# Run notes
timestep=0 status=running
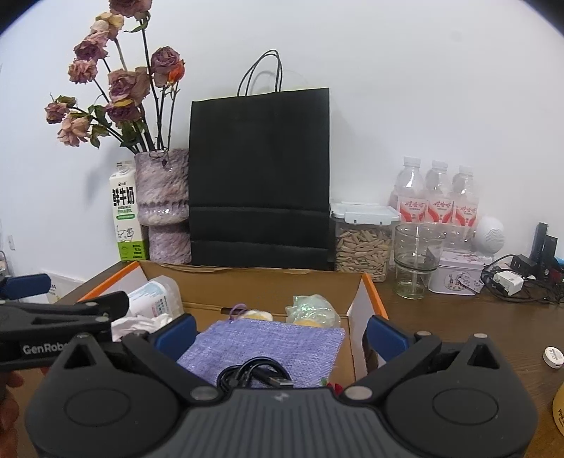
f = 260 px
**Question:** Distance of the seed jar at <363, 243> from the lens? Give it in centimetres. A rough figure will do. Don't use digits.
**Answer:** forty-two centimetres

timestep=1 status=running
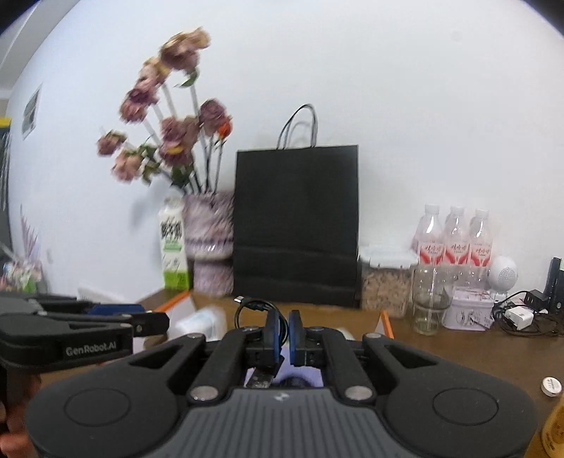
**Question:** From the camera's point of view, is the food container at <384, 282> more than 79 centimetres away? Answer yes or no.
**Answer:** no

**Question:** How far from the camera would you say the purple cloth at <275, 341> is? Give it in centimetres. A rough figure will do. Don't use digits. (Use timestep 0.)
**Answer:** twenty centimetres

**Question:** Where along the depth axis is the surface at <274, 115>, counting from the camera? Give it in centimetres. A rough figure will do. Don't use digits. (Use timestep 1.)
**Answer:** fifty-six centimetres

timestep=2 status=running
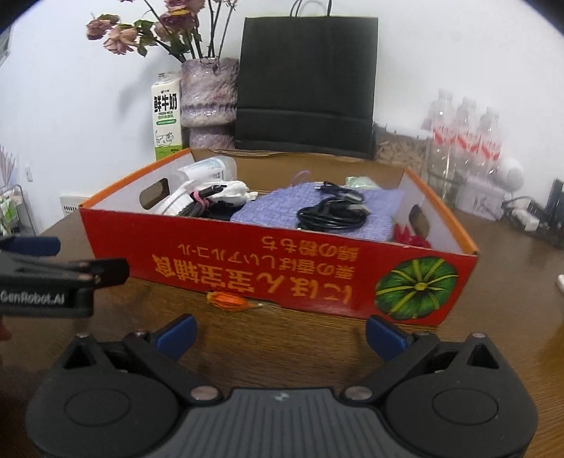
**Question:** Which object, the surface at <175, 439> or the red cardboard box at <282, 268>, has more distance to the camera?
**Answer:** the red cardboard box at <282, 268>

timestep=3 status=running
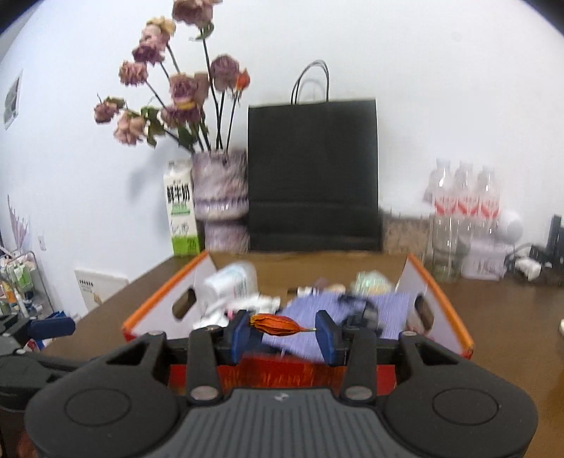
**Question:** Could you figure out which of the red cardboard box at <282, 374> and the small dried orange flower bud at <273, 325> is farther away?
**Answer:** the red cardboard box

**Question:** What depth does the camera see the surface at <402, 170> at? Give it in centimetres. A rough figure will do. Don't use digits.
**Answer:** fifty-two centimetres

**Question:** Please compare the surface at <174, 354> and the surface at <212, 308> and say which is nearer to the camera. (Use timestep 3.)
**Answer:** the surface at <174, 354>

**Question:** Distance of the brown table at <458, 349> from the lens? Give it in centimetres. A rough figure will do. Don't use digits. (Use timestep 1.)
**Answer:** thirty-five centimetres

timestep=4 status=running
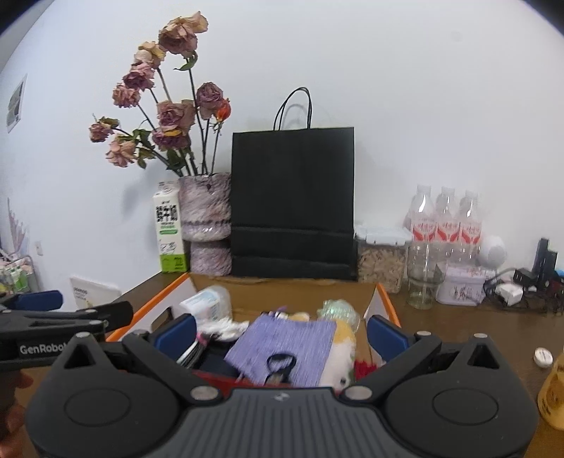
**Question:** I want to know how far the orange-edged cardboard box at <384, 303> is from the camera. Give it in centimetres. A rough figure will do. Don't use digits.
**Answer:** thirty-four centimetres

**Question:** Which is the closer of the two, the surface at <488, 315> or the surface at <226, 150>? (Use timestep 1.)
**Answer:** the surface at <488, 315>

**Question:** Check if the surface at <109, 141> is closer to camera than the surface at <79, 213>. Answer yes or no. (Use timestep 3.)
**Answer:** yes

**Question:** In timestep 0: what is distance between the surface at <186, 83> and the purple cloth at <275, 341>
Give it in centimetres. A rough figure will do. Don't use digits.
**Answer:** fifty-seven centimetres

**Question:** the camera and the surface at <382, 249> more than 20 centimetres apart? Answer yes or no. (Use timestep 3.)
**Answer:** yes

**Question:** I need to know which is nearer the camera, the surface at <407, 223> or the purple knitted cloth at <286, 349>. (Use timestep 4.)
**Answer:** the purple knitted cloth at <286, 349>

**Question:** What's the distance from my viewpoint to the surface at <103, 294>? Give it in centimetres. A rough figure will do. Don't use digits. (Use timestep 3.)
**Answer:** ninety-four centimetres

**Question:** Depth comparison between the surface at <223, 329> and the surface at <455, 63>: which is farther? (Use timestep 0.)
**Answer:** the surface at <455, 63>

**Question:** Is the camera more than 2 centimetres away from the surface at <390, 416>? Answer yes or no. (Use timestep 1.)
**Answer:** yes

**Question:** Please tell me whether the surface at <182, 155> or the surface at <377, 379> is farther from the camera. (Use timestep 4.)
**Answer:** the surface at <182, 155>

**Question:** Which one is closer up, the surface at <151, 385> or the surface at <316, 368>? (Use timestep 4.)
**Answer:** the surface at <151, 385>

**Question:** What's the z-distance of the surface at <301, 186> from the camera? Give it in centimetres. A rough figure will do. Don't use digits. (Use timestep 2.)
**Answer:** twenty-seven centimetres

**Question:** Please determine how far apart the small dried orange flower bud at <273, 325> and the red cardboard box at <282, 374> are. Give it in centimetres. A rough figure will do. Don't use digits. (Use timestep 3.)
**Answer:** seven centimetres

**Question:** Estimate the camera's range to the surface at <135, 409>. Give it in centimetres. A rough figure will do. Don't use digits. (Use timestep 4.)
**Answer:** four centimetres

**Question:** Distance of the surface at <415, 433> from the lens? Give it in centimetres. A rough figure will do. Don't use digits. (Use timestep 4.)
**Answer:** four centimetres

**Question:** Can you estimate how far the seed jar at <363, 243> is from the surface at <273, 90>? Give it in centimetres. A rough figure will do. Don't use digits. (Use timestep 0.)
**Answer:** thirty-five centimetres

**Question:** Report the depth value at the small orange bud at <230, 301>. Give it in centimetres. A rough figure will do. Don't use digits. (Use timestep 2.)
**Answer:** nineteen centimetres

